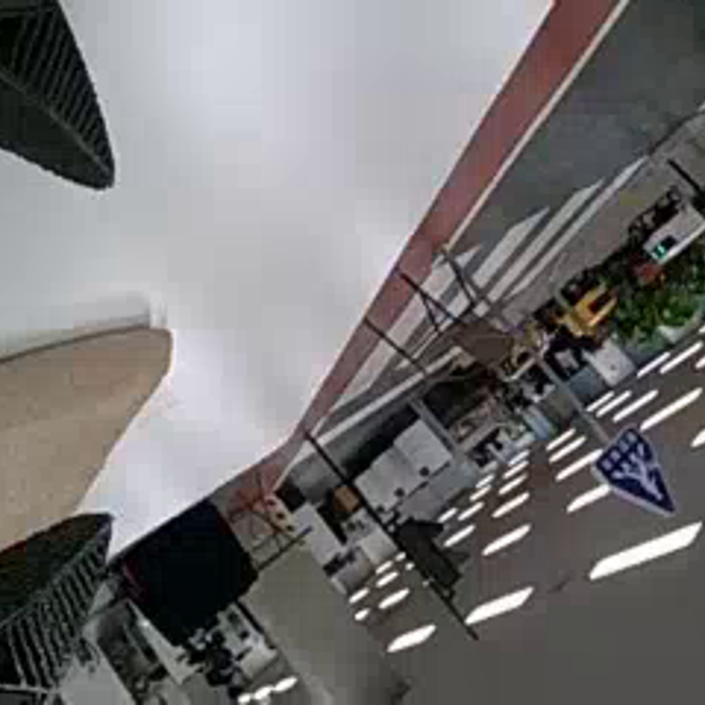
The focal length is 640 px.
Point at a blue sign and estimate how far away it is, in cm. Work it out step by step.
Location: (630, 465)
Edges: (611, 447), (673, 509)
Apparent size = √((673 − 611)² + (509 − 447)²) = 88 px
Actual size ≈ 45.0 cm
Distance from the camera = focal length × actual size / apparent size = 640 × 45.0 / 88 = 327.3 cm
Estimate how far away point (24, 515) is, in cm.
57.2
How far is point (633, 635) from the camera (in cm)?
432.8
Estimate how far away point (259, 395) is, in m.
0.805
